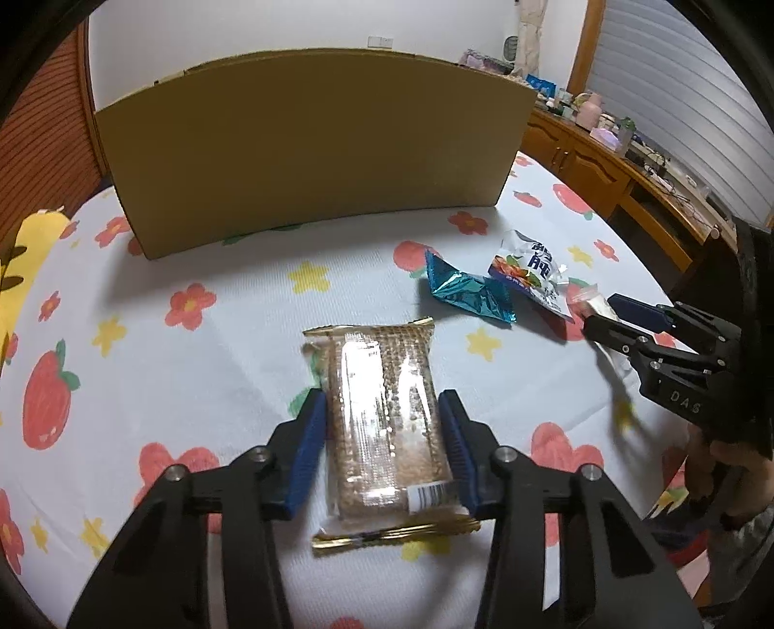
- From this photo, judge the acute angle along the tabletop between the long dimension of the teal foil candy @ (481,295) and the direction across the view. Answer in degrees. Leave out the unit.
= 5
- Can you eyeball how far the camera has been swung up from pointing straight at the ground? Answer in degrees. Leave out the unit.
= 38
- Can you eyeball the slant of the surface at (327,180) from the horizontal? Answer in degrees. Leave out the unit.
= 86
